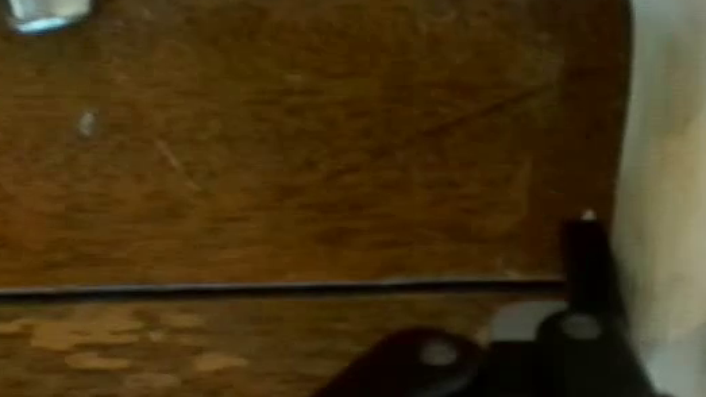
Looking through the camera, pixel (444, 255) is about 0.178m away.
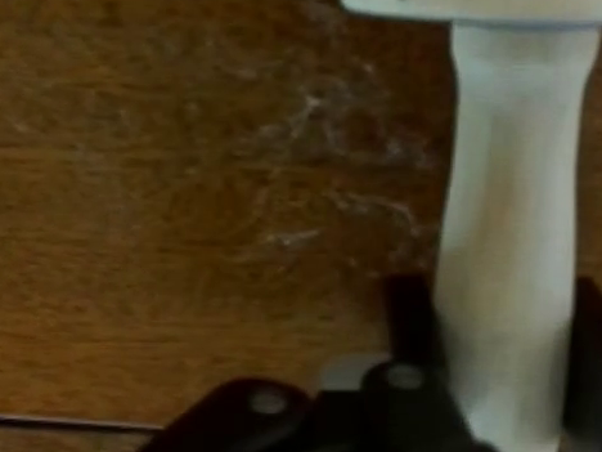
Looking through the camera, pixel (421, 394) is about 0.123m away.
